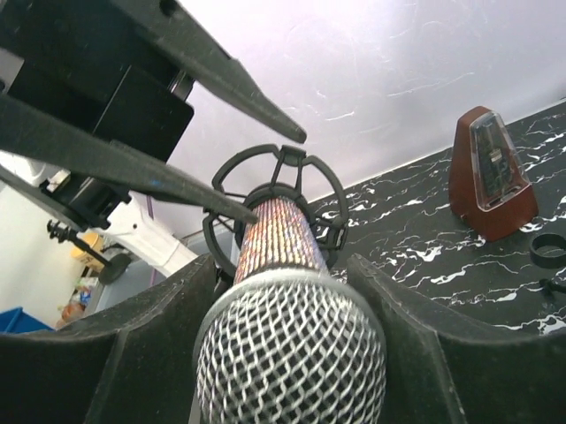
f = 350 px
depth reading for point x=550, y=99: 27.7 in.
depth reading for the metronome near x=491, y=172: 19.0 in.
depth reading for point x=129, y=94: 6.7 in.
depth reading for point x=539, y=153: 23.9 in.
depth reading for point x=3, y=302: 72.1 in.
depth reading for point x=252, y=389: 2.9 in.
point x=381, y=278 vs point x=157, y=213 nearer: Point x=381, y=278.
estimated 3D distance, the metronome near x=491, y=172 to point x=550, y=99: 15.1 in.
